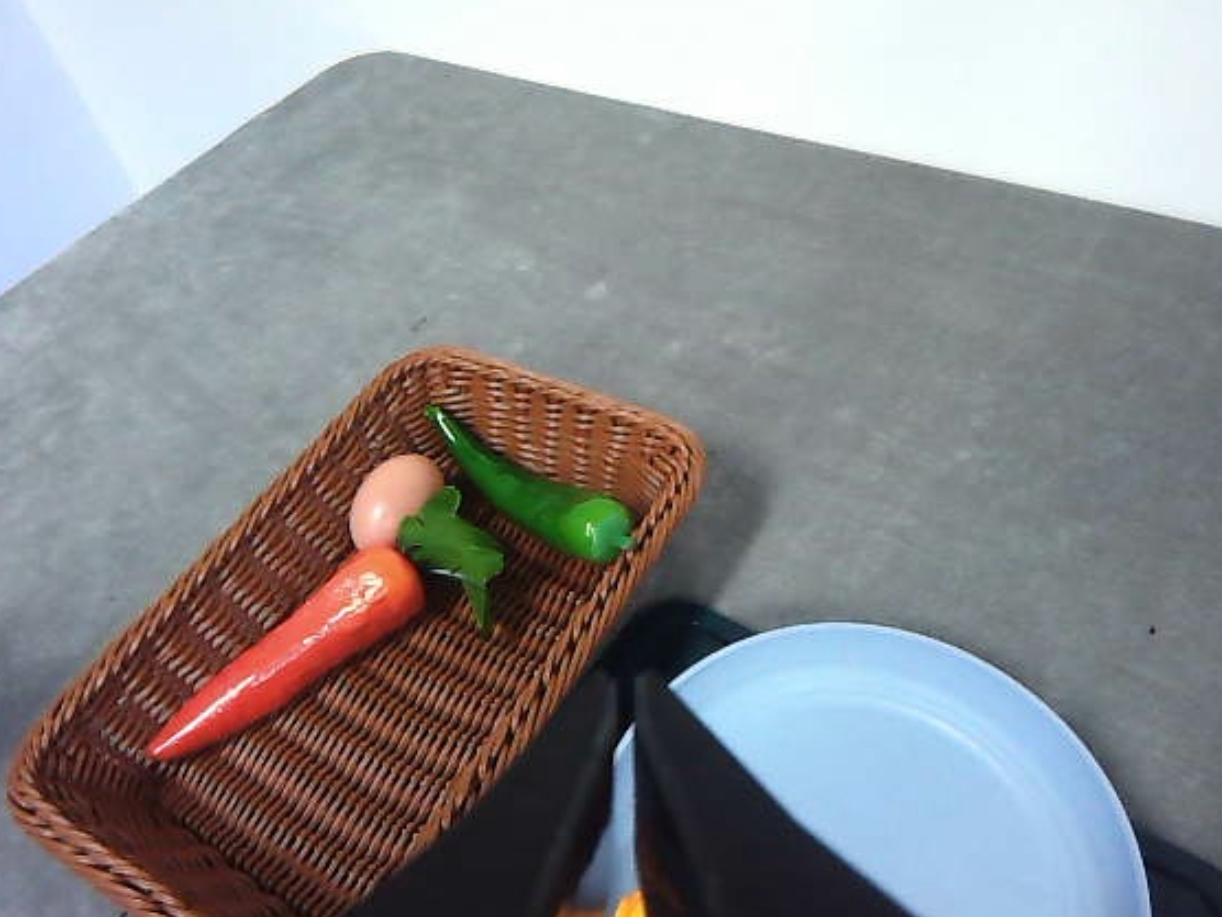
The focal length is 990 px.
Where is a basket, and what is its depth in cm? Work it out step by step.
Pixel: (242, 845)
Edge pixels: (115, 899), (614, 400)
Apparent size = √((614 - 115)² + (899 - 400)²) = 706 px
Actual size ≈ 29.3 cm
Distance = focal length × actual size / apparent size = 990 × 29.3 / 706 = 41.1 cm
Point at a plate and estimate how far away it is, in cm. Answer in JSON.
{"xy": [902, 750], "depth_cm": 41.1}
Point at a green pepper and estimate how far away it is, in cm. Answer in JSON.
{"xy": [581, 522], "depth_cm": 44.1}
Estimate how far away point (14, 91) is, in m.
1.050
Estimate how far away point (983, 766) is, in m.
0.400
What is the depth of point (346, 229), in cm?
75.2
